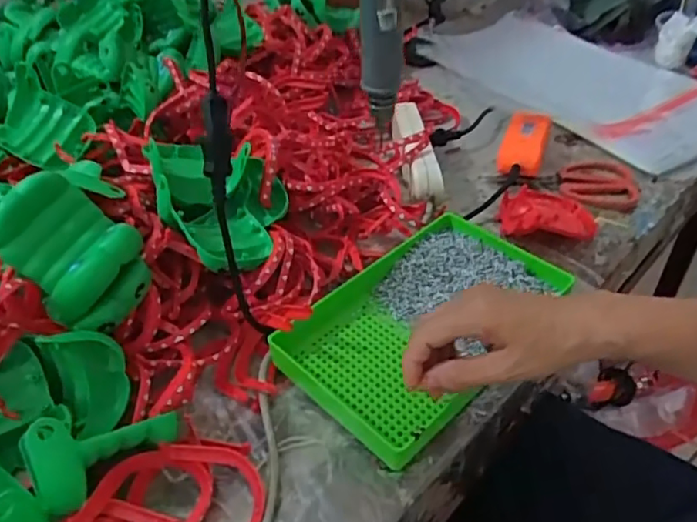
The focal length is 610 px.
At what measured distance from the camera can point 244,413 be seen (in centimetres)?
48.6

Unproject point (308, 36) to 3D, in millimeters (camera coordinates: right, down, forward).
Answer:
(-52, -288, 784)

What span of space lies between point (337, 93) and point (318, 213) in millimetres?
260

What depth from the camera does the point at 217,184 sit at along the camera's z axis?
1.519 ft

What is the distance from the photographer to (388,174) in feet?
2.146

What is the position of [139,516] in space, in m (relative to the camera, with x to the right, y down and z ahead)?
(-0.141, 0.173, 0.413)

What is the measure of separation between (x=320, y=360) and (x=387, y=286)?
0.100m

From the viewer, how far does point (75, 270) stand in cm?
44.3

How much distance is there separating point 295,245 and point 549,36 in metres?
0.572

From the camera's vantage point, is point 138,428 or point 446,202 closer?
point 138,428

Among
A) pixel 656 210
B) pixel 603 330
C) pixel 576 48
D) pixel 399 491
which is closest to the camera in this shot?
pixel 603 330

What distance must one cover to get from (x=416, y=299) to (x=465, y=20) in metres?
0.579

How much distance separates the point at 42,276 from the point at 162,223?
11.3cm

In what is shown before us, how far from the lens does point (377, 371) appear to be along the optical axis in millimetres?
501

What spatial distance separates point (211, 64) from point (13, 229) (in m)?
0.209

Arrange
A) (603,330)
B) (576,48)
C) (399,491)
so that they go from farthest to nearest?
1. (576,48)
2. (399,491)
3. (603,330)

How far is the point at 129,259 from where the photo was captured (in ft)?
1.525

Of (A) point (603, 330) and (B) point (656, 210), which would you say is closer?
(A) point (603, 330)

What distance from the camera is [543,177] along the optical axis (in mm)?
690

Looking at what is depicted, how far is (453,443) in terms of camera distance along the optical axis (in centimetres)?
47.1

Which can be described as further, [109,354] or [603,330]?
[109,354]

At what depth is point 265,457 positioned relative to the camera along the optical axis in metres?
0.455

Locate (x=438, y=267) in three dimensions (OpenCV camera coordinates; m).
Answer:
(0.083, 0.006, 0.565)
